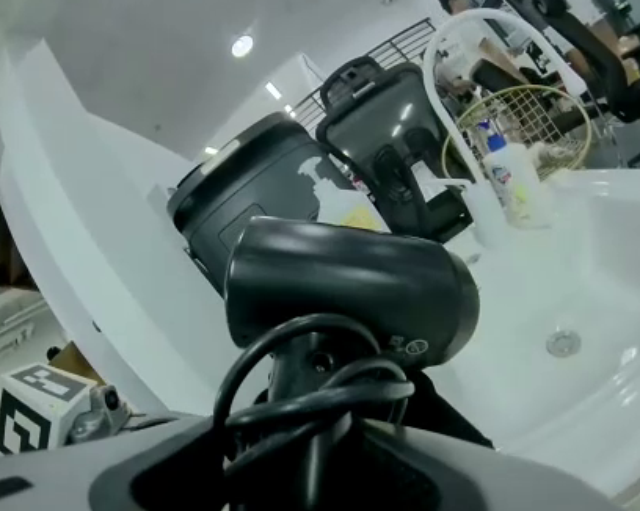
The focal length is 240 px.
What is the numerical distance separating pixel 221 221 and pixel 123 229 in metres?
0.28

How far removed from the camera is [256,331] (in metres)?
0.11

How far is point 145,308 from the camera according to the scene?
417 millimetres

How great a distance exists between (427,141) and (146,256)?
3.688 feet

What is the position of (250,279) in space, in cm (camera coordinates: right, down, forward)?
(-3.2, 1.1, 10.5)

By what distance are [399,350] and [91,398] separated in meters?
0.23

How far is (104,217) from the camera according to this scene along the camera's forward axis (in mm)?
450

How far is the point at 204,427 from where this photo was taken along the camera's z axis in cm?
7.1

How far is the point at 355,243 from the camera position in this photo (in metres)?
0.12

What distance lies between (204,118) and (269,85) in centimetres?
171.1

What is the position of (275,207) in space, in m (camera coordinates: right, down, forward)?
(-0.127, -0.141, 0.686)

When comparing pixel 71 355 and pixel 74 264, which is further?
pixel 71 355

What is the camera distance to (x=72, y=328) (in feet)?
2.82

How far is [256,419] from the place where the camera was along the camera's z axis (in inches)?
3.13

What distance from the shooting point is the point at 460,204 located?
1.00 metres

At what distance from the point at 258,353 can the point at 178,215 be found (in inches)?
27.69

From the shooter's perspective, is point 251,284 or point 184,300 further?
point 184,300

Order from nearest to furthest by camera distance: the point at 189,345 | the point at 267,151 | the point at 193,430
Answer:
1. the point at 193,430
2. the point at 189,345
3. the point at 267,151

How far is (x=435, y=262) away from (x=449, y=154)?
109.4 centimetres

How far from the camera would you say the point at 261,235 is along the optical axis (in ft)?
0.37

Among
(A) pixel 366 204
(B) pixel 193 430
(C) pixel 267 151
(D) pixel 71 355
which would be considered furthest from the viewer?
(D) pixel 71 355

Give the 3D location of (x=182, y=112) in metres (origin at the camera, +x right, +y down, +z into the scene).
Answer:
(-2.686, -3.113, 4.220)
